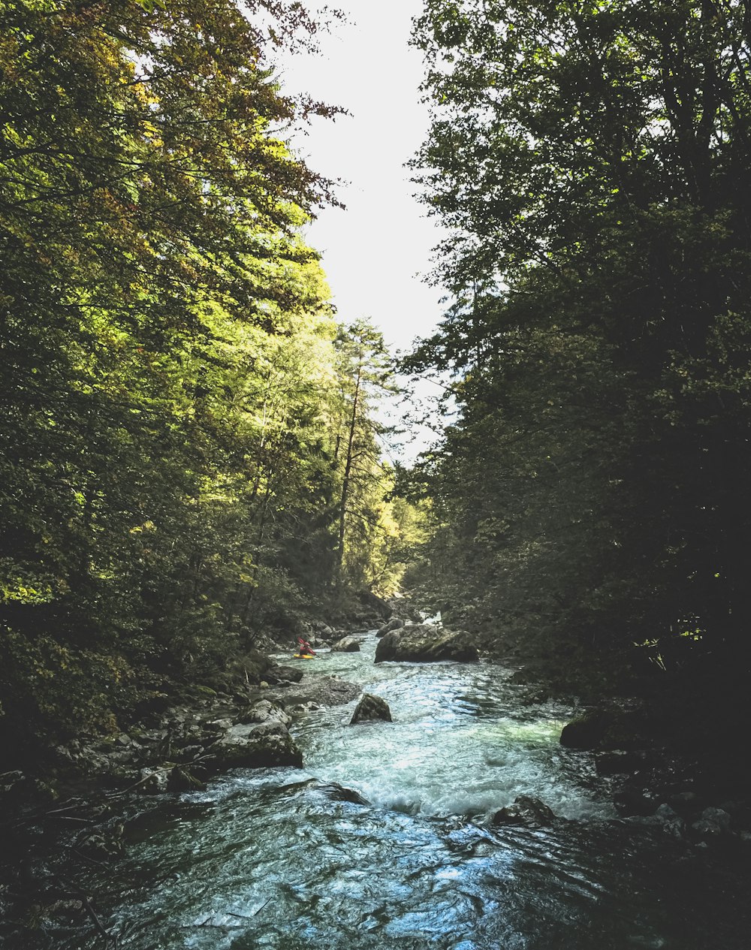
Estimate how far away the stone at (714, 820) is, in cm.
555.9
